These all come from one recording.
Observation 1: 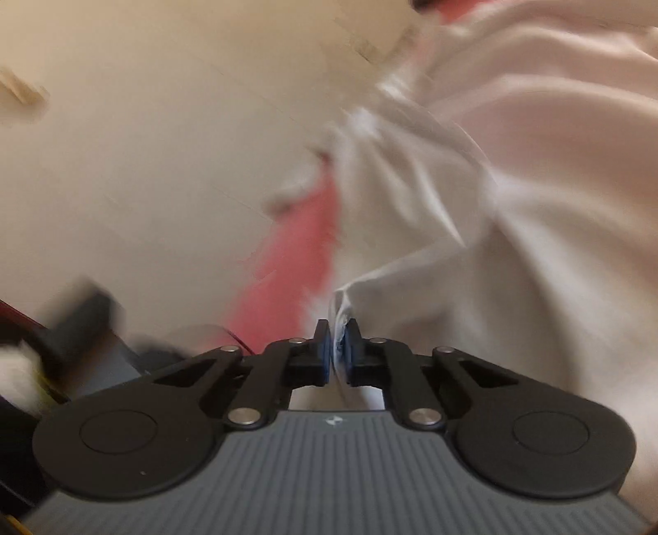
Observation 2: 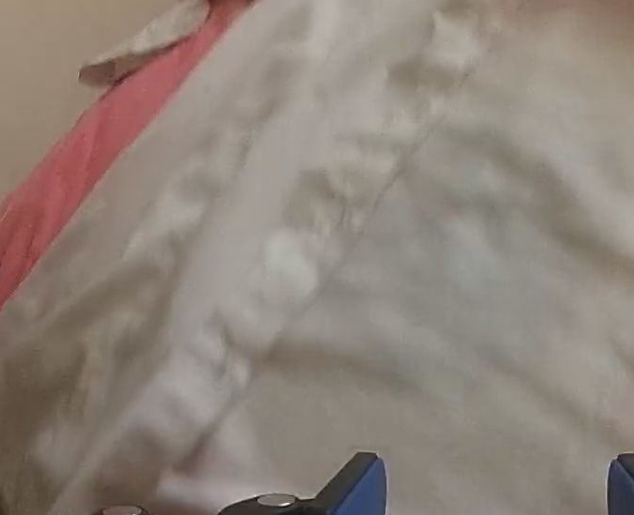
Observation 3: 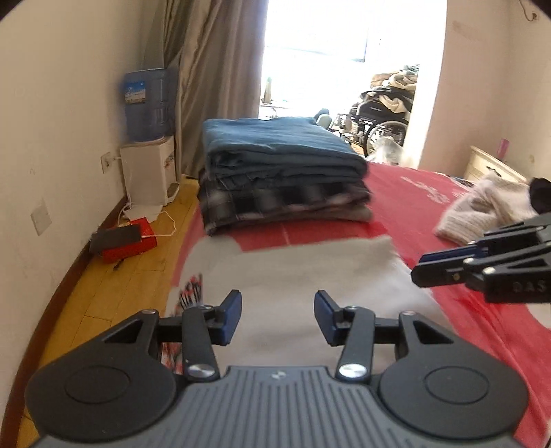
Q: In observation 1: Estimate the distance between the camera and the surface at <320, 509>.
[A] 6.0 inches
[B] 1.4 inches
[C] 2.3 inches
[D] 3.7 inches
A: B
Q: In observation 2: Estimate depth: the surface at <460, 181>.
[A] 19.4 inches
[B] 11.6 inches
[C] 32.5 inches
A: B
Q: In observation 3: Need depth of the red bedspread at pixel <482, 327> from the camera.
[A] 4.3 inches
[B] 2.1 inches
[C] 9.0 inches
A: C
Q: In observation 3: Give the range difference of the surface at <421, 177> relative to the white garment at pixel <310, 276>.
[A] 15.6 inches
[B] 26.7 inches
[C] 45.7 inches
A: A
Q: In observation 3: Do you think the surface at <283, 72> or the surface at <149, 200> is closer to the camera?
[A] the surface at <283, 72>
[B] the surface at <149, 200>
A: B
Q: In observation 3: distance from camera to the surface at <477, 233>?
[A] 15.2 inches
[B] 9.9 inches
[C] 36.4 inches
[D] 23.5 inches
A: A
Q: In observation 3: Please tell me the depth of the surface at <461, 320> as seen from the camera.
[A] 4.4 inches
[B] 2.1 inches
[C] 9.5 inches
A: C
